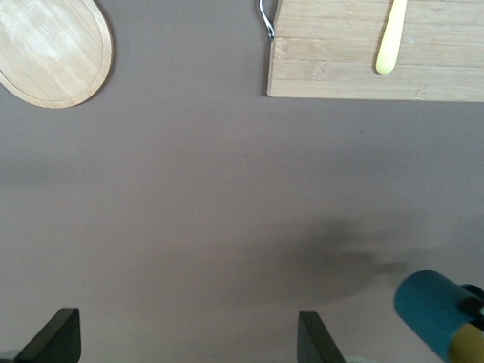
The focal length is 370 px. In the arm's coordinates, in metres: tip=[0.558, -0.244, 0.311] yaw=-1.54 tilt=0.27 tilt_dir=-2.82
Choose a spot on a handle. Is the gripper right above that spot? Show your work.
Handle: pixel (391, 41)
Where the gripper would land: (183, 155)
Gap right in the image: about 0.238 m
Gap up in the image: about 0.129 m
Image right, in the arm's axes = (cos(yaw), sin(yaw)) = (cos(-1.54), sin(-1.54)) = (0.031, -1.000)
Image up, in the arm's axes = (-sin(yaw), cos(yaw)) = (1.000, 0.031)
Move = gap right * image right + gap up * image up = 0.238 * (0.031, -1.000) + 0.129 * (1.000, 0.031) = (0.136, -0.234) m
Target = tip + move = (0.558, -0.244) + (0.136, -0.234) = (0.694, -0.478) m
Length of the move = sqrt(0.136^2 + (-0.234)^2) = 0.271 m
Lined up (within 0.02 m)? 0.271 >= 0.02, so no
